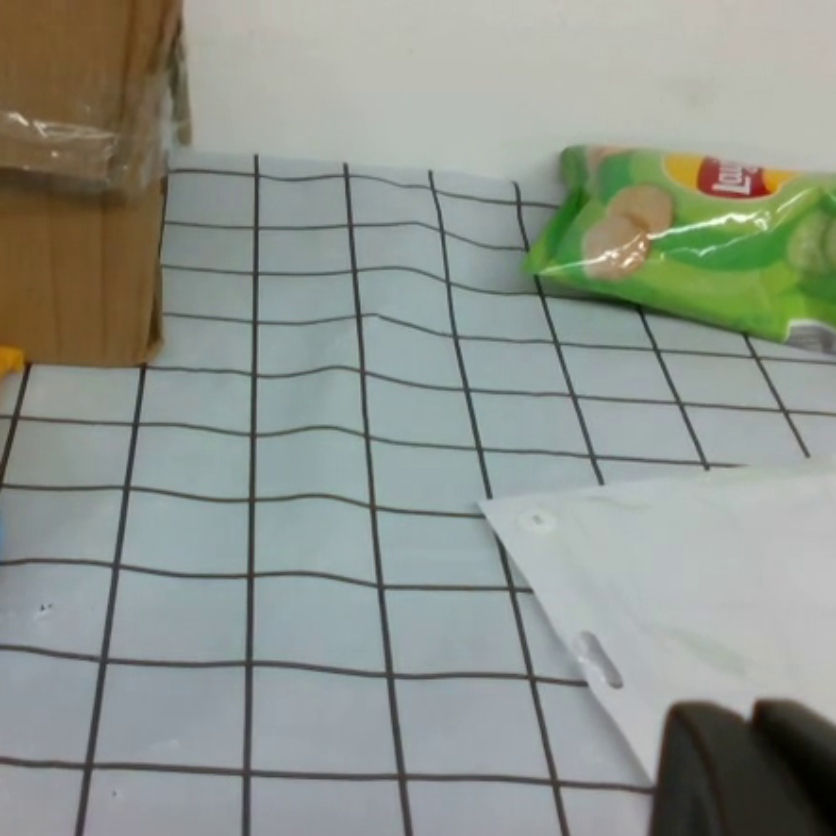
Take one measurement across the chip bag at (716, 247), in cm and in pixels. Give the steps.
Real span ≈ 7.7 cm
Endpoints: (708, 320), (726, 161)
Span in pixels = √((726 − 708)² + (320 − 161)²) = 160 px
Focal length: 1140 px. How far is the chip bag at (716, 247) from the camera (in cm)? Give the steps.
Distance from the camera = focal length × real span ÷ span in pixels = 1140 × 7.7 ÷ 160 = 54.9 cm
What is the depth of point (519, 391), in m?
0.525
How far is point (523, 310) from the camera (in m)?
0.572
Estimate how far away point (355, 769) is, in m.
0.367
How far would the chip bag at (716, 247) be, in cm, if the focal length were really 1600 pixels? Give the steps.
Distance from the camera = focal length × real span ÷ span in pixels = 1600 × 7.7 ÷ 160 = 77.0 cm
